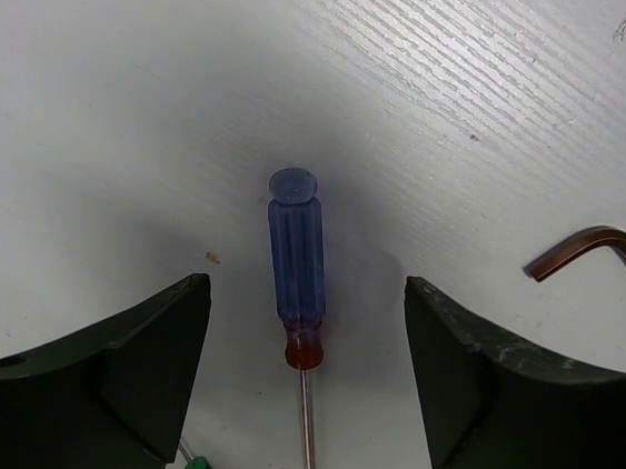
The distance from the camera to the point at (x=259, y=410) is 18.7 cm.
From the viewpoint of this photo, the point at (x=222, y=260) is 16.6 cm away.
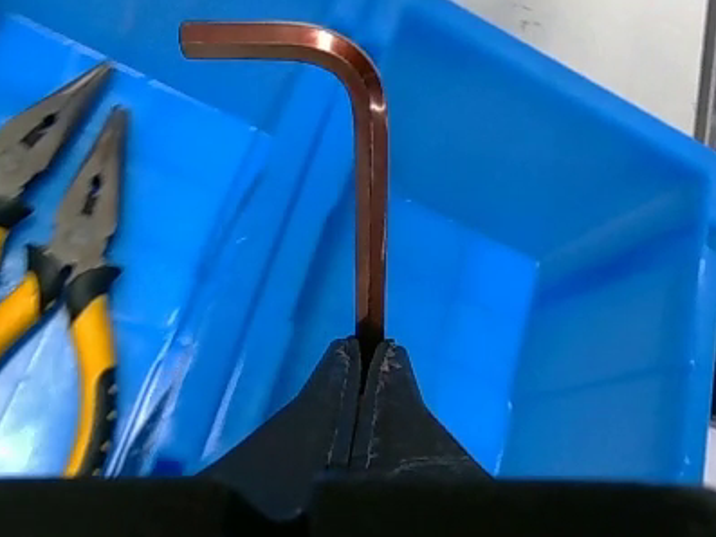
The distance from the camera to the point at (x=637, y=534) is 3.1 cm.
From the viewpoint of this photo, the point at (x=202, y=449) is 16.8 cm away.
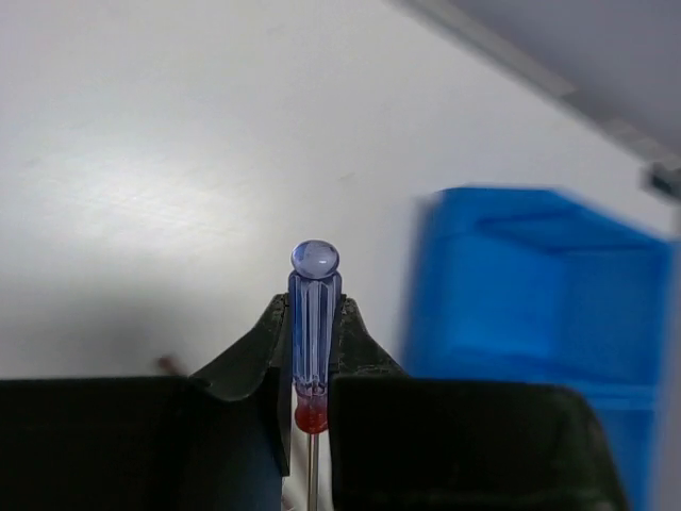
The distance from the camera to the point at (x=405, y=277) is 37.9 cm.
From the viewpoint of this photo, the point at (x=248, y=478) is 6.1 cm away.
